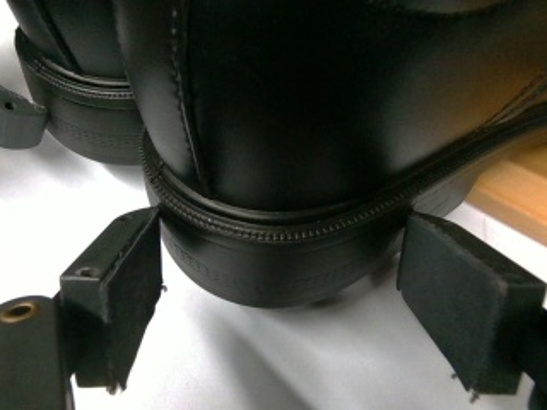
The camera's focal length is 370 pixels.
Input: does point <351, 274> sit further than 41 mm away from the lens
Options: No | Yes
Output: Yes
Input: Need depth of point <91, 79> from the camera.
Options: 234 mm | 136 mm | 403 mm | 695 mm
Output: 136 mm
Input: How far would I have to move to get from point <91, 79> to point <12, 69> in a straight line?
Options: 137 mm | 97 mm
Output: 137 mm
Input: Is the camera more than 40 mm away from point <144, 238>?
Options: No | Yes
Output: Yes
